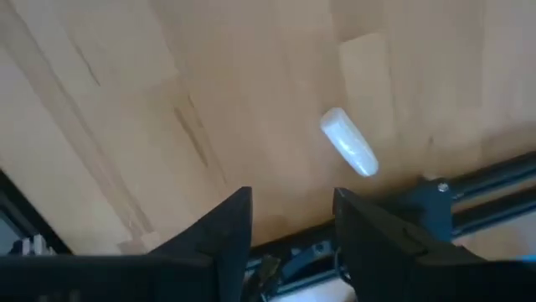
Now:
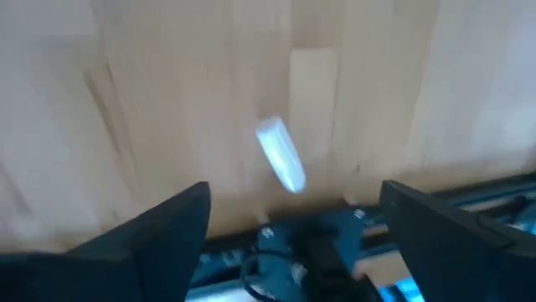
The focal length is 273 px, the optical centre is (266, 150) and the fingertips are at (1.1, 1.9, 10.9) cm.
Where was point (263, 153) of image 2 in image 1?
[331, 145]
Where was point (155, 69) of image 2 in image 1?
[225, 90]
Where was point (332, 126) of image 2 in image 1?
[394, 105]
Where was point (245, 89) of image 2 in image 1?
[304, 89]
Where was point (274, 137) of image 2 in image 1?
[339, 128]
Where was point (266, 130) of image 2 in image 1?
[330, 122]
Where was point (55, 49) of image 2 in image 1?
[149, 93]
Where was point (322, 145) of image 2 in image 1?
[389, 126]
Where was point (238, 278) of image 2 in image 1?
[333, 268]
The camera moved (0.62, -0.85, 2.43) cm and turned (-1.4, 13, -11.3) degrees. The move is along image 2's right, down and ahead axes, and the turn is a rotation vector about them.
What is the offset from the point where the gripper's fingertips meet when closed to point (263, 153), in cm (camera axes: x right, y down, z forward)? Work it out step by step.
In image 1: (331, 145)
Lens distortion: small
With the camera's turn undone = (331, 145) rotated by (1.4, -13, 11.3) degrees = (269, 145)
Shift in y = 145 − 153 = -8 px, too small to triangulate
Depth ≈ 26.6 cm
Right of the camera = (x − centre x) × depth ÷ focal length = (263 − 266) × 26.6 ÷ 273 = -0.3 cm
Down from the camera = (y − centre y) × depth ÷ focal length = (153 − 150) × 26.6 ÷ 273 = 0.3 cm
From the fingertips = (right, down, depth) − fingertips = (-0.3, 0.3, 26.6) − (1.1, 1.9, 10.9) = (-1.4, -1.6, 15.7) cm
Would closing now pinch that exact spot? no
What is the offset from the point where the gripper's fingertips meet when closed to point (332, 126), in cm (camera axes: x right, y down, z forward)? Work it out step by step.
In image 1: (394, 105)
Lens distortion: small
With the camera's turn undone = (394, 105) rotated by (1.4, -13, 11.3) degrees = (332, 120)
Shift in y = 120 − 126 = -6 px, too small to triangulate
Depth ≈ 26.9 cm
Right of the camera = (x − centre x) × depth ÷ focal length = (332 − 266) × 26.9 ÷ 273 = 6.5 cm
Down from the camera = (y − centre y) × depth ÷ focal length = (126 − 150) × 26.9 ÷ 273 = -2.4 cm
From the fingertips = (right, down, depth) − fingertips = (6.5, -2.4, 26.9) − (1.1, 1.9, 10.9) = (5.4, -4.3, 16.0) cm
Would closing now pinch that exact spot? no
